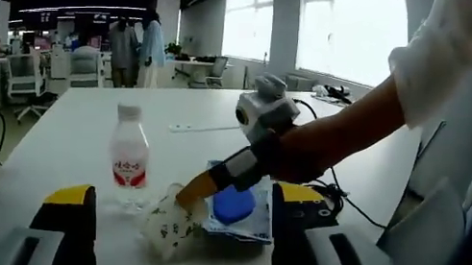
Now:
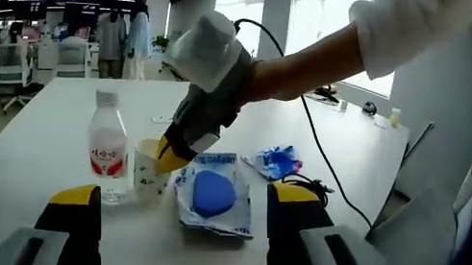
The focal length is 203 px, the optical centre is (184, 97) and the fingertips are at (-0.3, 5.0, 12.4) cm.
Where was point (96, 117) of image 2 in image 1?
[118, 131]
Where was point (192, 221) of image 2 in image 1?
[213, 228]
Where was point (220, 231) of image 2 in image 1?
[240, 237]
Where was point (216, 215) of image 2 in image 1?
[236, 221]
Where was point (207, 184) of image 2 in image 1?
[226, 191]
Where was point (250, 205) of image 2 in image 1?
[269, 211]
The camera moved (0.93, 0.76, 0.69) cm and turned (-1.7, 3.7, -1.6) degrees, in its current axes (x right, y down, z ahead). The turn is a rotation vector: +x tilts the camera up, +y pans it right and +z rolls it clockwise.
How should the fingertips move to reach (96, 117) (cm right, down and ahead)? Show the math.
Match in image 1: (118, 131)
Lens distortion: small
Corrected for the turn = (118, 131) rotated by (1.7, -3.7, 1.6) degrees = (103, 123)
Parallax in x = 103 - 96 = 7 px, too small to triangulate
Depth ~ 23.1 cm
Right of the camera ~ -10.7 cm
Down from the camera ~ 2.4 cm
Offset = (right, down, depth) - fingertips = (-10.7, 2.4, 23.1) - (-0.3, 5.0, 12.4) = (-10.4, -2.6, 10.7) cm
If I closed now, would that point be between the fingertips? no
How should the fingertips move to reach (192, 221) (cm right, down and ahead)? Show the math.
Match in image 1: (213, 228)
Lens distortion: too large to triangulate
Depth ~ 23.6 cm
Right of the camera ~ 1.1 cm
Down from the camera ~ 16.6 cm
Offset = (right, down, depth) - fingertips = (1.1, 16.6, 23.6) - (-0.3, 5.0, 12.4) = (1.4, 11.6, 11.2) cm
If I closed now, would that point be between the fingertips? no
